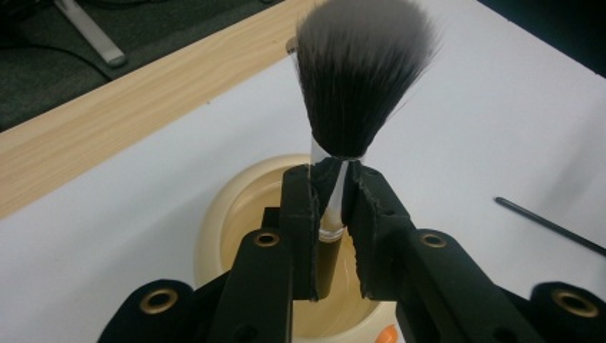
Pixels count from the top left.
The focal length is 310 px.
Looking through the camera, point x=180, y=223 is about 24 centimetres away.
Relative to the camera, point x=516, y=25 sits at a depth of 43 centimetres.
Relative to the camera, point x=180, y=243 sits at a depth of 23 centimetres.
Measured from the camera, point x=53, y=173 is 27 centimetres away.
In this image, the depth of point x=260, y=73 is roughly 32 centimetres.
The estimated distance from point x=516, y=25 to point x=180, y=243 is 51 centimetres.
